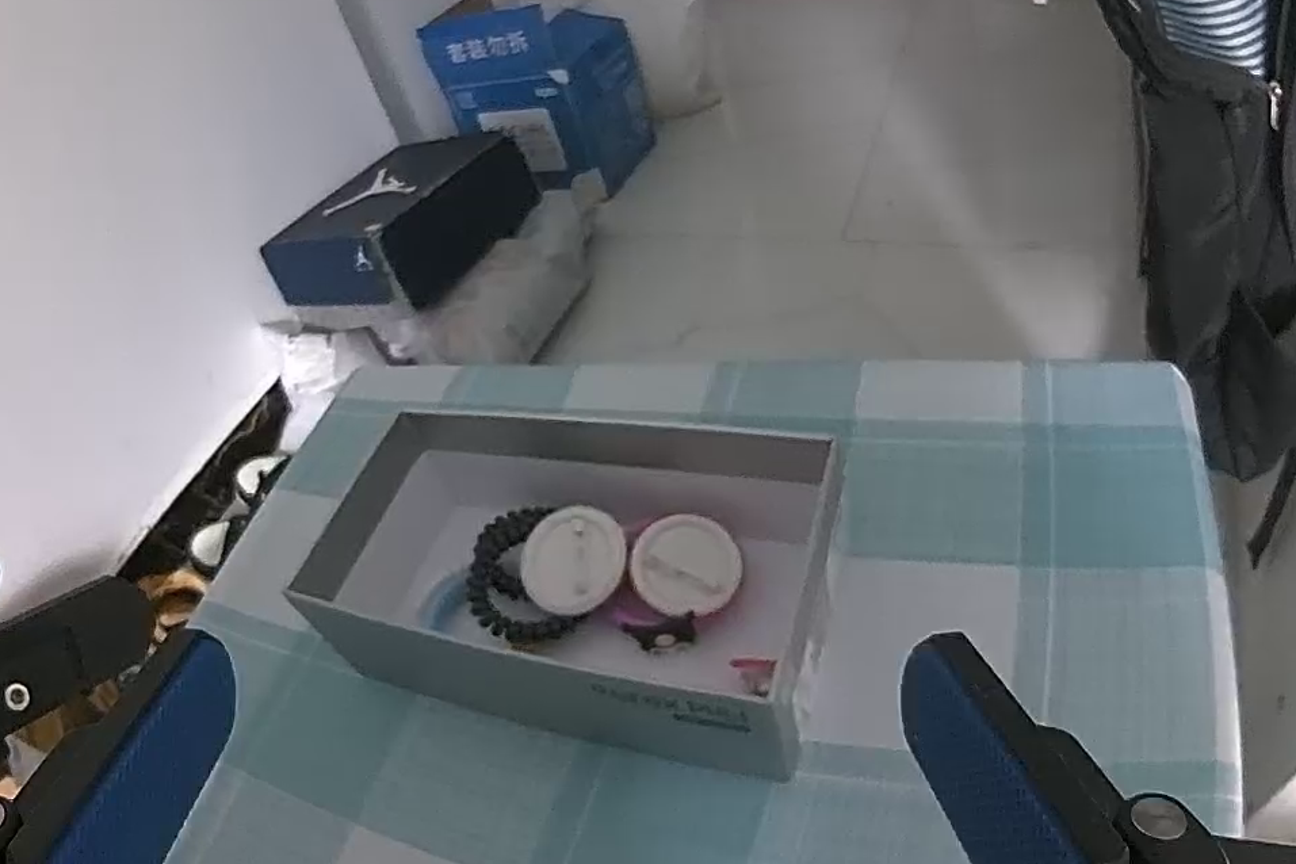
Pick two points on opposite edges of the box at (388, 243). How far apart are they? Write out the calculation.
Actual size ≈ 39.8 cm
Edges: (298, 307), (521, 152)
Size in the image = sqrt((521 - 298)^2 + (307 - 152)^2) = 272 px
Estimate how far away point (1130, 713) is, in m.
0.212
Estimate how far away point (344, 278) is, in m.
1.094
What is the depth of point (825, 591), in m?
0.262
